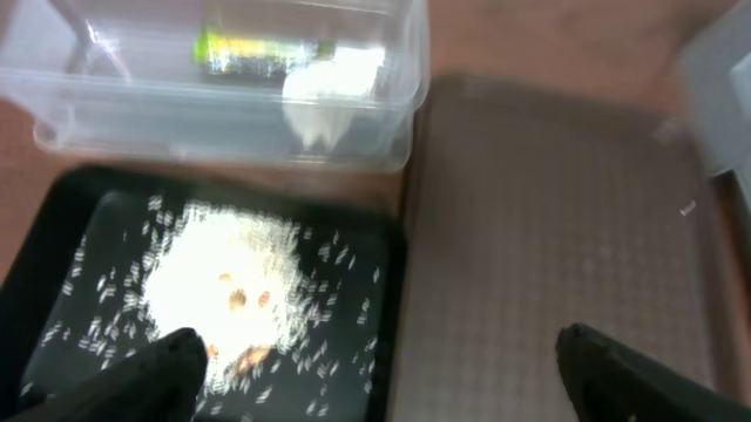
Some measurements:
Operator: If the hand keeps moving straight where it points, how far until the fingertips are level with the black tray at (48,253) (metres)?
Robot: 0.169
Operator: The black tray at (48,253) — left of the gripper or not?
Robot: yep
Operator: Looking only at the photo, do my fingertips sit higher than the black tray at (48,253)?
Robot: nope
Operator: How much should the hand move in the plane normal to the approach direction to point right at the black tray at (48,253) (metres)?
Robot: 0.247 left / 0.080 down
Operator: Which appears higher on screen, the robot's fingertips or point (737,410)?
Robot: the robot's fingertips
